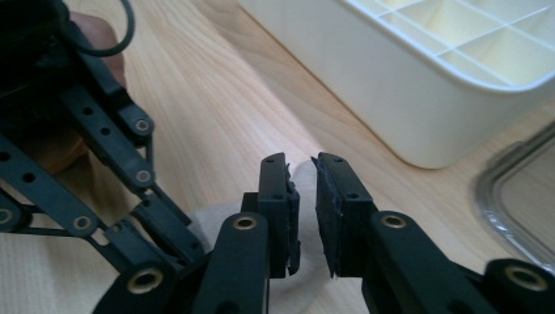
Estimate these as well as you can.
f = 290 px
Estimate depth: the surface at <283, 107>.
Estimated at 22.3 cm.
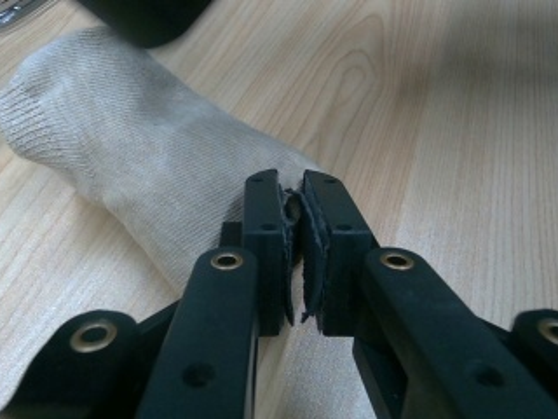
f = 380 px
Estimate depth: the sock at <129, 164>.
Estimated at 9.2 cm.
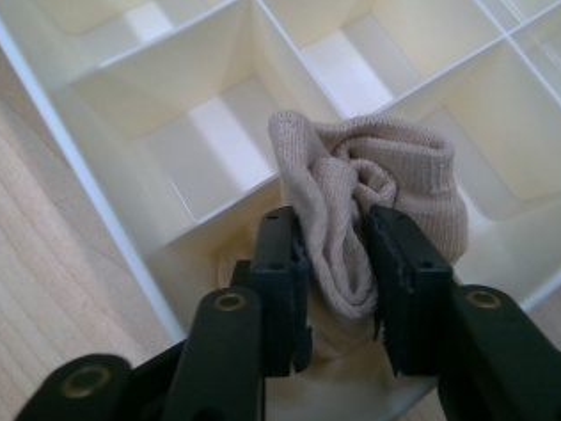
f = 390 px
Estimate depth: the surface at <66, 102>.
Estimated at 10.3 cm.
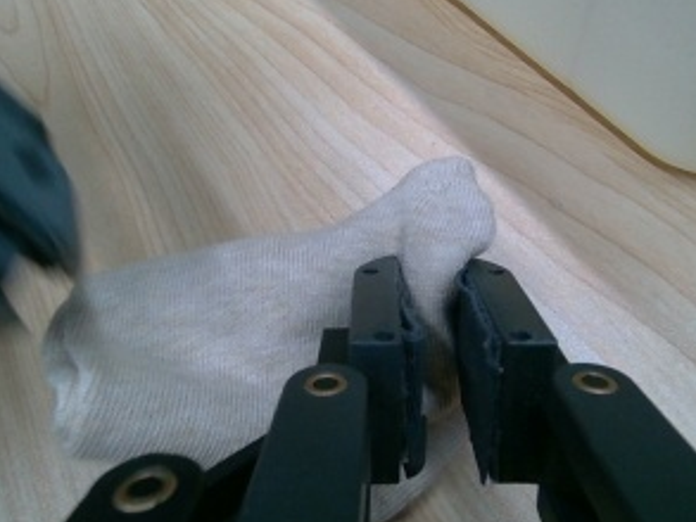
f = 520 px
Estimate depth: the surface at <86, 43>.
Estimated at 20.1 cm.
